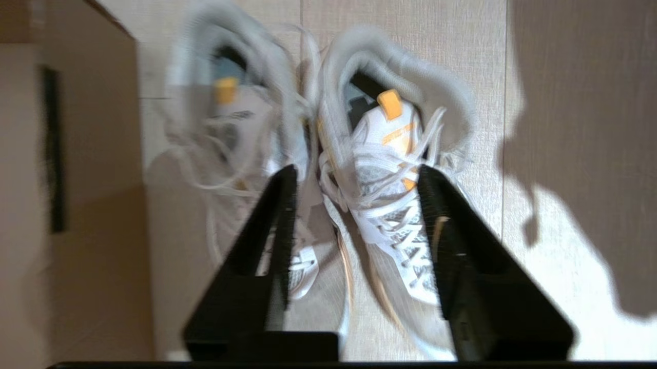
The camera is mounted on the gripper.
measured depth of point [572, 196] = 35 centimetres
range to point [359, 334] = 34 centimetres
depth reading for point [422, 27] = 33 centimetres
point [363, 22] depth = 32 centimetres
direct distance point [363, 22]–point [359, 334] = 31 centimetres
